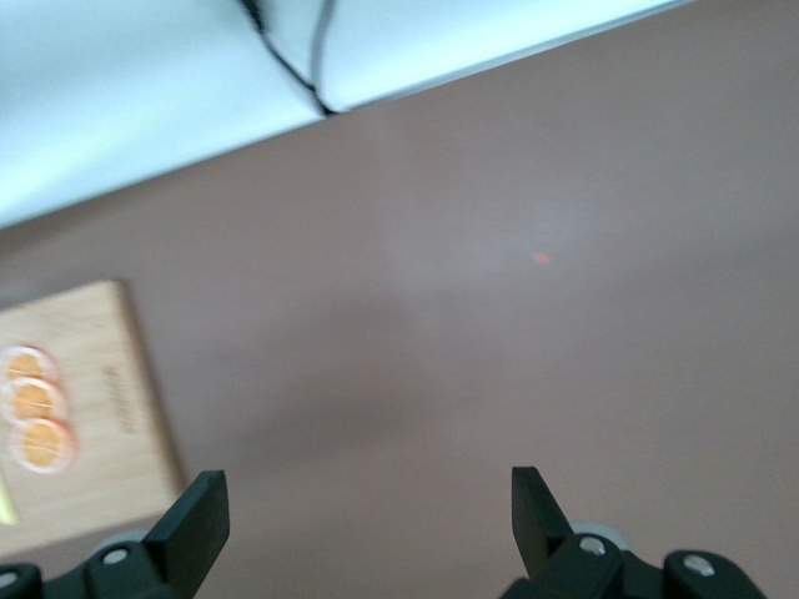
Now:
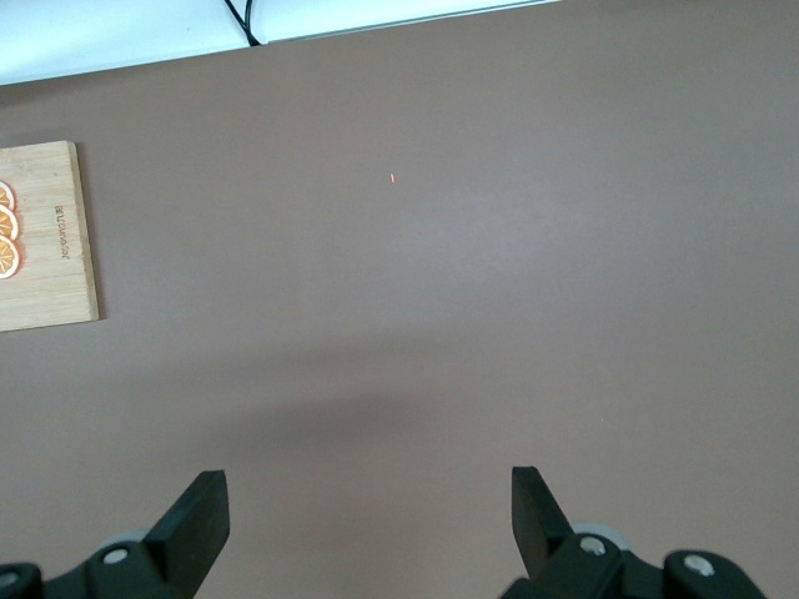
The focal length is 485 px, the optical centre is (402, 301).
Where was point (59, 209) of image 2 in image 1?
[112, 371]
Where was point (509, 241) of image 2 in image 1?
[715, 314]
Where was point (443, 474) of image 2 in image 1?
out of view
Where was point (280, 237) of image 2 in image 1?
[406, 359]
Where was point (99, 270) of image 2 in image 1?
[174, 438]
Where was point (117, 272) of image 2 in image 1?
[199, 438]
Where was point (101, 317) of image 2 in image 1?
hidden
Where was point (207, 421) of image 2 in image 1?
out of view
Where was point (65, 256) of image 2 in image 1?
[128, 430]
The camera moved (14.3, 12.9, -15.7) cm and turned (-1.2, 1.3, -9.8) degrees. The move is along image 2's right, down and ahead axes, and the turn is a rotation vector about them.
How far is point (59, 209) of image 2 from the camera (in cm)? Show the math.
Match in image 1: (112, 371)
Lens distortion: small
With the camera's turn undone = (112, 371) rotated by (1.2, -1.3, 9.8) degrees = (90, 310)
Disparity in y = 310 − 209 = 101 px
Pixels from centre = 310 − 301 = 9 px
Depth = (focal length × move down − pixels from centre × move ahead) ÷ disparity = (485 × 12.9 − 9 × (-15.7)) ÷ 101 = (6256.5 − (-141.3)) ÷ 101 = 6397.8 ÷ 101 = 63.3 cm
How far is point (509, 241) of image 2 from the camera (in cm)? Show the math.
Match in image 1: (715, 314)
Lens distortion: small
With the camera's turn undone = (715, 314) rotated by (1.2, -1.3, 9.8) degrees = (693, 355)
Disparity in x = 693 − 509 = 184 px
Pixels from centre = 693 − 402 = 291 px
Depth = (focal length × move right − pixels from centre × move ahead) ÷ disparity = (485 × 14.3 − 291 × (-15.7)) ÷ 184 = (6935.5 − (-4568.7)) ÷ 184 = 11504.2 ÷ 184 = 62.5 cm
